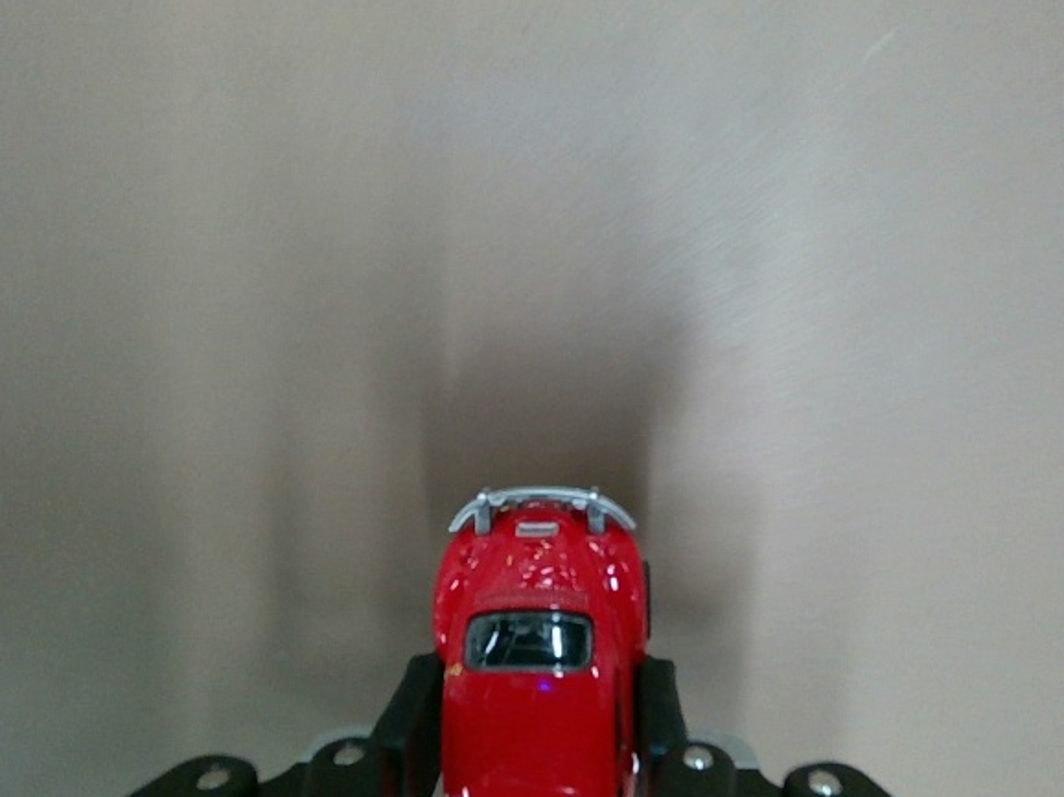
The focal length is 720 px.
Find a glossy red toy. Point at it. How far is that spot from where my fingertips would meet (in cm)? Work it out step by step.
Where the fingertips would meet: pixel (546, 702), depth ≈ 16.4 cm
Glossy red toy: pixel (538, 705), depth ≈ 13.4 cm
Ahead = object depth - fingertip depth = 13.4 - 16.4 = -3.0 cm
Right of the fingertips ≈ 0.0 cm
Down from the fingertips ≈ -1.0 cm
Straight-line distance = √(ahead² + right² + down²) = √((-3.0)² + 0.0² + (-1.0)²) = 3.2 cm
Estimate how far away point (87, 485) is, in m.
0.178
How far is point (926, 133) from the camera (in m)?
0.165
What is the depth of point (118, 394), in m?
0.174
